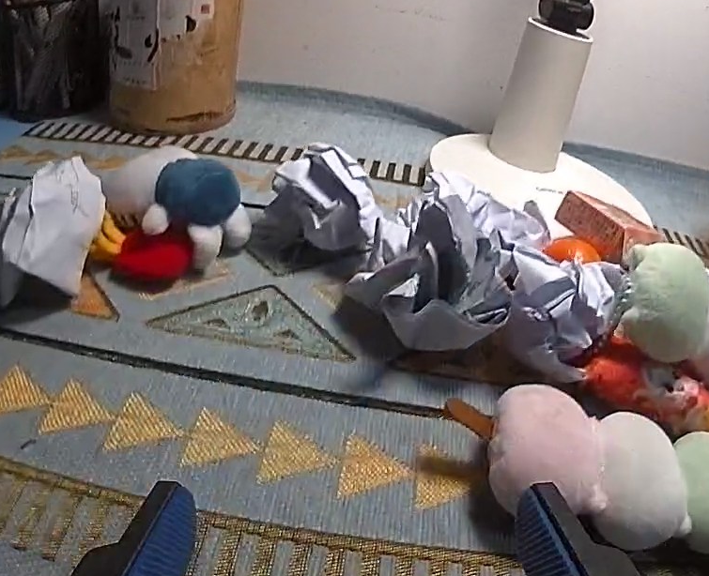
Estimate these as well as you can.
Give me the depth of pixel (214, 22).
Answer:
approx. 34.3 cm
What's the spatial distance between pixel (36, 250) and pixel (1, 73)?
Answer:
approx. 29.5 cm
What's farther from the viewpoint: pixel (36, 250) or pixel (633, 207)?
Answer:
pixel (633, 207)
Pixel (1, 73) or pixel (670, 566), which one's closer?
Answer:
pixel (670, 566)
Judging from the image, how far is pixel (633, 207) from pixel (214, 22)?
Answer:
approx. 30.7 cm
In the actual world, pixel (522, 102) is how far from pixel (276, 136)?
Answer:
approx. 17.1 cm
